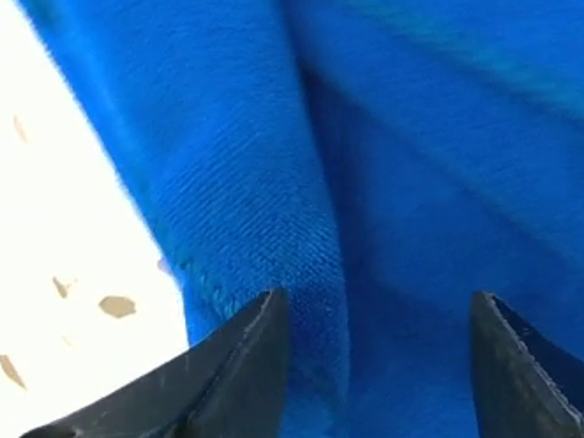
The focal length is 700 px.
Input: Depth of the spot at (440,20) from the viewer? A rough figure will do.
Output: It's 13cm away.
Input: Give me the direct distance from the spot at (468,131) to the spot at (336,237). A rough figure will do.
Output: Looks like 4cm.
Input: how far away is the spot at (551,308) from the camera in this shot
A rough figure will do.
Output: Estimated at 15cm.
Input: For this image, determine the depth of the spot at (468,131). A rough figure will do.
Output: Depth: 14cm.
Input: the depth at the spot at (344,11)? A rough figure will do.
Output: Around 14cm.
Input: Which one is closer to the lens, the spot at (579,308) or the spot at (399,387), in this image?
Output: The closer one is the spot at (579,308).
